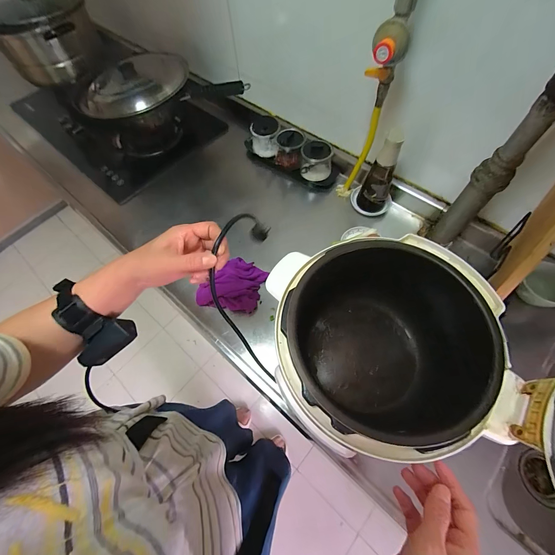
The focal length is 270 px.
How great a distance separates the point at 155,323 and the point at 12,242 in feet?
4.574

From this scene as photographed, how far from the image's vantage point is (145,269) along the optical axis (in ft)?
1.070

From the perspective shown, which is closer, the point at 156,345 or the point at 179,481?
the point at 179,481

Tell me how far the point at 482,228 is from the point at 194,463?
754 mm

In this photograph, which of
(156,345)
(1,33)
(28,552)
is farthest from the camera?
(156,345)

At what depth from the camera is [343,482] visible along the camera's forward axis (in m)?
1.134

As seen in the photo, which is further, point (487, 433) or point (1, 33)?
point (1, 33)

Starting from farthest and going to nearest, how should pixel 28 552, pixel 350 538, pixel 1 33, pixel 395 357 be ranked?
pixel 350 538 > pixel 1 33 > pixel 395 357 > pixel 28 552

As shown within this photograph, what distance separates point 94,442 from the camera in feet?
0.688

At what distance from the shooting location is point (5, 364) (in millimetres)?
261

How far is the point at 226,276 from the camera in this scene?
583mm

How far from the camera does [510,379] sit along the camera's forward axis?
0.311 metres

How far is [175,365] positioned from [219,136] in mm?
1101

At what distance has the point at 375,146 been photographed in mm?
711

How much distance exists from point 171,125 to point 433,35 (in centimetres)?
78.1

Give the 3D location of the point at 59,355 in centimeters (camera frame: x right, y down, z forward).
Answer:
(-27.4, 9.7, 33.9)

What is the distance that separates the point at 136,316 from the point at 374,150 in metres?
1.374

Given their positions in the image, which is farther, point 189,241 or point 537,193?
point 537,193

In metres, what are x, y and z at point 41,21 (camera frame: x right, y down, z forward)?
(-0.710, -0.768, 0.814)

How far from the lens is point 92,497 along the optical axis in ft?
0.605

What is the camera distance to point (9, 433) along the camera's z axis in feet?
0.586

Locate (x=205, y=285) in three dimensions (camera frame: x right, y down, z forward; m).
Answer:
(-0.157, 0.016, 0.590)

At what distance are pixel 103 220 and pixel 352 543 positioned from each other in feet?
4.954
